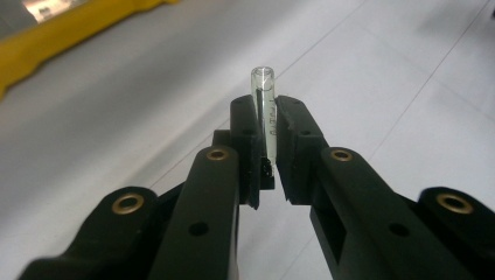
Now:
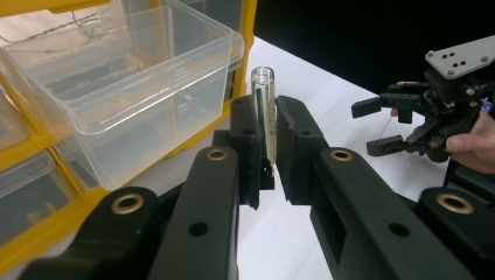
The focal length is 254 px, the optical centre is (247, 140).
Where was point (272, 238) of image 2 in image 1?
hidden
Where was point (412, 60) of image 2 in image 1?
out of view
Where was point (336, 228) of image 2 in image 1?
on the gripper
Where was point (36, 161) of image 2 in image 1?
out of view
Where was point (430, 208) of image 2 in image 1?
on the gripper
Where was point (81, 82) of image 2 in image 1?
out of view
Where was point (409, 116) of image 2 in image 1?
out of view
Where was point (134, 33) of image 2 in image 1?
out of view
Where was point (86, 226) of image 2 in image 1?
on the gripper
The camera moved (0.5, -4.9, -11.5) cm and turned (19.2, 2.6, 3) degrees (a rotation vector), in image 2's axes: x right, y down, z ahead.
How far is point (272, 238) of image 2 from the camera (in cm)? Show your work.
In image 1: hidden, so can't triangulate
Depth ≈ 28.5 cm
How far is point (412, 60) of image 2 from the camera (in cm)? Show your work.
In image 1: out of view, so can't triangulate
Depth ≈ 78.6 cm
